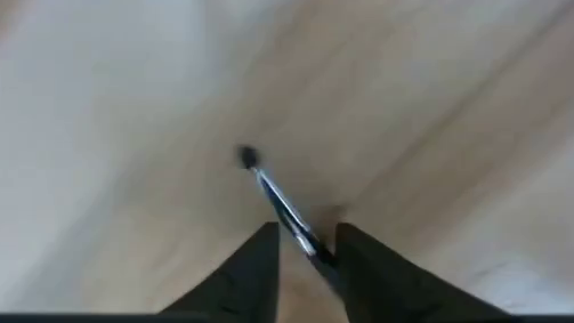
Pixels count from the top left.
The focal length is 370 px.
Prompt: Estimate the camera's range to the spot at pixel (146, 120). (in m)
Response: 0.098 metres

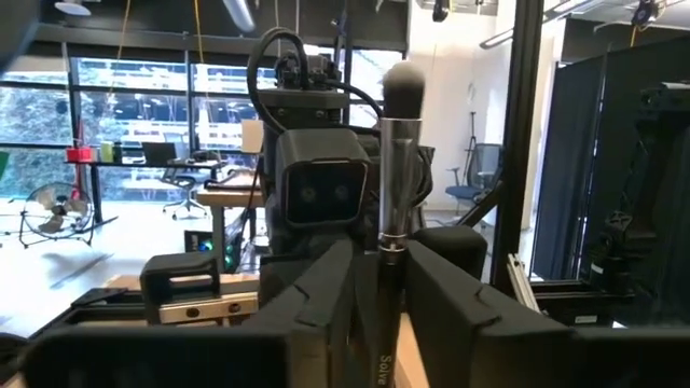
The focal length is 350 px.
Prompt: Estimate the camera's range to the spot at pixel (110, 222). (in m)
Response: 3.806 metres

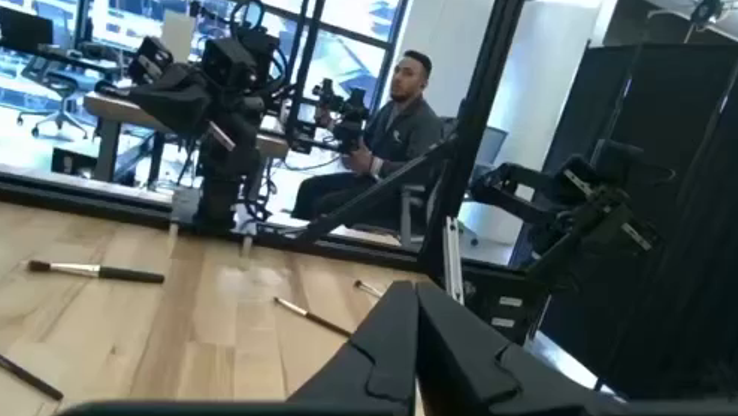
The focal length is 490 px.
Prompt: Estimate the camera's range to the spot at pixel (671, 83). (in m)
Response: 2.340 metres

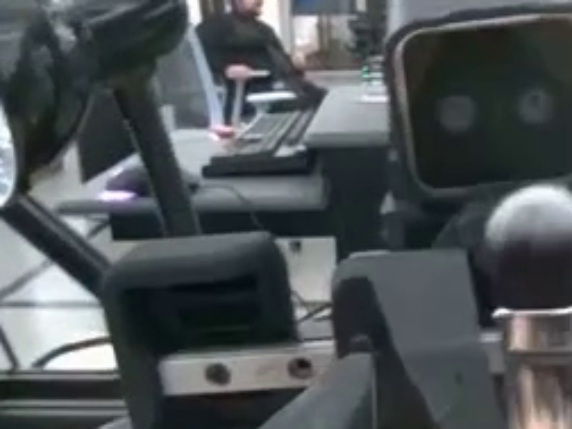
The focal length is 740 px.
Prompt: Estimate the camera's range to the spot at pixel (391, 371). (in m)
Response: 0.134 metres

